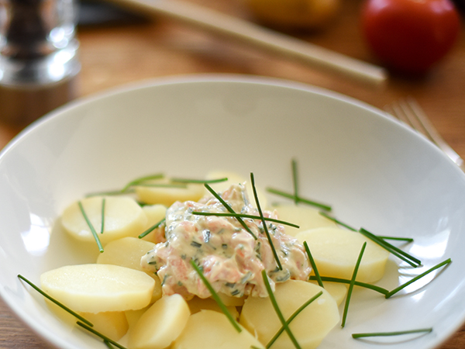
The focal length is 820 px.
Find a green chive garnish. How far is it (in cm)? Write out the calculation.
Position in the image: (246, 216)
Edge pixels: (191, 212), (298, 225)
Size in pixels = sqrt((298 - 191)^2 + (225 - 212)^2) = 108 px
Actual size ≈ 4.5 cm
Depth = focal length * actual size / size in pixels = 820 * 4.5 / 108 = 34.2 cm
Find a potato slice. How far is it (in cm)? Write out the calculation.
Position in the image: (98, 288)
Edge pixels: (40, 284), (152, 291)
Size in pixels = sqrt((152 - 40)^2 + (291 - 284)^2) = 112 px
Actual size ≈ 4.6 cm
Depth = focal length * actual size / size in pixels = 820 * 4.6 / 112 = 33.7 cm
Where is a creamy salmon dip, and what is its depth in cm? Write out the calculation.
Position in the image: (223, 250)
Edge pixels: (145, 254), (305, 253)
Size in pixels = sqrt((305 - 145)^2 + (254 - 253)^2) = 160 px
Actual size ≈ 6.6 cm
Depth = focal length * actual size / size in pixels = 820 * 6.6 / 160 = 33.8 cm
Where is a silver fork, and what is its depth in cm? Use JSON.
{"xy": [430, 132], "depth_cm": 48.4}
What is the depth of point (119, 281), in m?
0.34
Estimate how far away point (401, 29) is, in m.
0.54
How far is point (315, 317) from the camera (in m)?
0.34
